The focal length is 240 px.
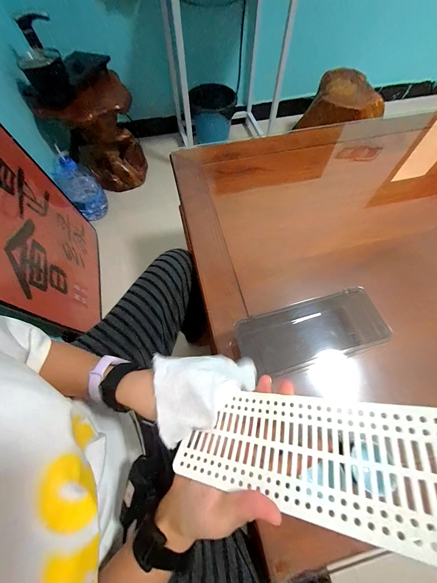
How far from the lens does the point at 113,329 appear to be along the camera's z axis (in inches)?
19.44

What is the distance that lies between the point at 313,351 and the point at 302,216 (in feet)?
1.13

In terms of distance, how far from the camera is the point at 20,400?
8.29 inches

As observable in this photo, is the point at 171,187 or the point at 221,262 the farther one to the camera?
the point at 171,187

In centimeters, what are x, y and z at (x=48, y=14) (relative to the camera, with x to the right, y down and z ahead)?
(-53.0, -86.4, 75.1)

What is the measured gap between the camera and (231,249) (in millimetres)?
649

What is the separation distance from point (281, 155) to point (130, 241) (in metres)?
0.86

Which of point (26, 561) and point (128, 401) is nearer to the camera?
point (26, 561)

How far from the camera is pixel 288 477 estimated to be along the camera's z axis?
0.652 feet

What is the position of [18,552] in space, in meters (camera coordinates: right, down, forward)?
(-0.140, 0.183, 0.169)

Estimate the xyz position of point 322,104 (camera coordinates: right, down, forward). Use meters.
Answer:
(0.499, -0.901, 1.161)

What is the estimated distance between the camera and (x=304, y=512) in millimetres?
180

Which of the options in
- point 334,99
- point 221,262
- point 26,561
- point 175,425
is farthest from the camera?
point 334,99

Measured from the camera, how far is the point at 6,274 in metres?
0.67

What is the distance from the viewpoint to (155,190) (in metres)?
1.32

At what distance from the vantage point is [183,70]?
1.07 metres

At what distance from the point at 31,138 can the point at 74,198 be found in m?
0.29

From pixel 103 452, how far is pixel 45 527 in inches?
4.88

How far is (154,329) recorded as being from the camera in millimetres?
517

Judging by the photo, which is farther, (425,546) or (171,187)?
(171,187)

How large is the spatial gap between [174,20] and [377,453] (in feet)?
4.62

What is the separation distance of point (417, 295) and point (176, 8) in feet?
4.02

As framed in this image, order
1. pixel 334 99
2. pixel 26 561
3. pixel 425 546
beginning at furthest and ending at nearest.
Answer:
pixel 334 99, pixel 26 561, pixel 425 546
